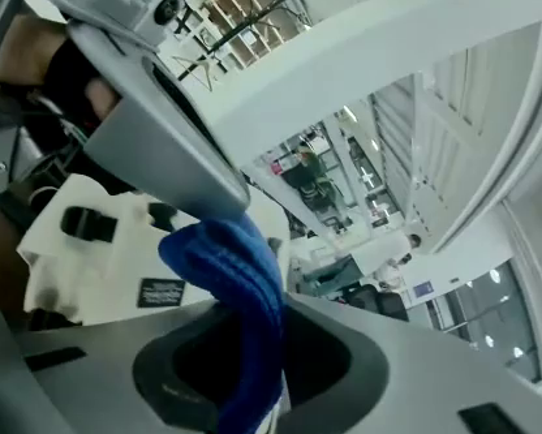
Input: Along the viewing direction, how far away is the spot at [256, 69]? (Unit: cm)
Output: 56.8 centimetres
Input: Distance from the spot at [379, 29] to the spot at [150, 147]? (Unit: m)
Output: 0.649 metres
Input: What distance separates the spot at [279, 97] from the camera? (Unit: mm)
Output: 514 millimetres
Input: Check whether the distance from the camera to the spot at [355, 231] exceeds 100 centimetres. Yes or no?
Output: yes
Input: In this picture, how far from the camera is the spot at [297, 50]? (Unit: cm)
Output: 47.5 centimetres
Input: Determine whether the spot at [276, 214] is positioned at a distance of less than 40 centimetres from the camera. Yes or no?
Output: yes
